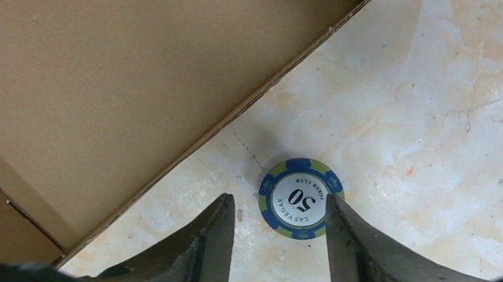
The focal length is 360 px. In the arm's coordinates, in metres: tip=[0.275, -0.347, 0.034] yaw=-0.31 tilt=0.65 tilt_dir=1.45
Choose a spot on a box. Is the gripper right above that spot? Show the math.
Box: pixel (99, 59)
Where the gripper would land: (284, 191)
Offset right in the image ≈ -0.082 m
Offset up in the image ≈ 0.059 m
Image right, in the arm's axes = (cos(yaw), sin(yaw)) = (cos(-0.31), sin(-0.31)) = (0.952, -0.305)
Image up, in the arm's axes = (-sin(yaw), cos(yaw)) = (0.305, 0.952)
Move = offset right × image right + offset up × image up = -0.082 × (0.952, -0.305) + 0.059 × (0.305, 0.952) = (-0.060, 0.081) m
New position = tip + move = (0.275, -0.347) + (-0.060, 0.081) = (0.215, -0.266) m
Distance to move = √((-0.060)² + 0.081²) = 0.101 m
Lined up (within 0.02 m)? 0.101 ≥ 0.02, so no
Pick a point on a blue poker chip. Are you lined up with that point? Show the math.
Blue poker chip: pixel (298, 183)
Where the gripper would land: (284, 191)
Offset right in the image ≈ 0.006 m
Offset up in the image ≈ 0.004 m
Image right, in the arm's axes = (cos(yaw), sin(yaw)) = (cos(-0.31), sin(-0.31)) = (0.952, -0.305)
Image up, in the arm's axes = (-sin(yaw), cos(yaw)) = (0.305, 0.952)
Move = offset right × image right + offset up × image up = 0.006 × (0.952, -0.305) + 0.004 × (0.305, 0.952) = (0.007, 0.002) m
New position = tip + move = (0.275, -0.347) + (0.007, 0.002) = (0.282, -0.345) m
Distance to move = √(0.007² + 0.002²) = 0.007 m
Lined up (within 0.02 m)? 0.007 < 0.02, so yes
